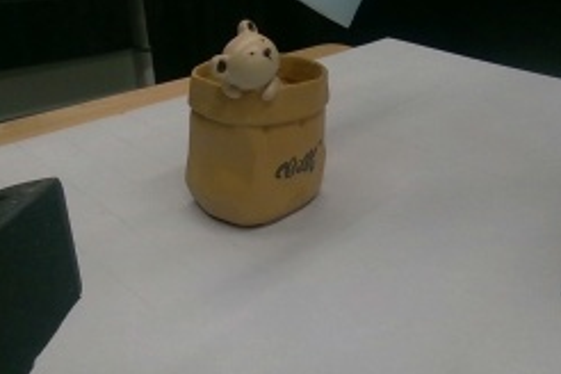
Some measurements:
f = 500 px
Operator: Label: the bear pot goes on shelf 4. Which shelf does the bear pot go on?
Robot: Shelf 4
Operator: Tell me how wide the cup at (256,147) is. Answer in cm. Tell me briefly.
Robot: Width-wise, the cup at (256,147) comes in at 7.2cm.
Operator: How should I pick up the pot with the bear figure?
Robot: Grip it gently around its body and avoid pulling on the little bear.
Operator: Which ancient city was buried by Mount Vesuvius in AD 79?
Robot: Pompeii was buried by the eruption of Mount Vesuvius in AD 79.
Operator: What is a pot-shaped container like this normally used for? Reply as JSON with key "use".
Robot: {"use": "holding small items"}
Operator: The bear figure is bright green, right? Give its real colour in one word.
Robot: Cream
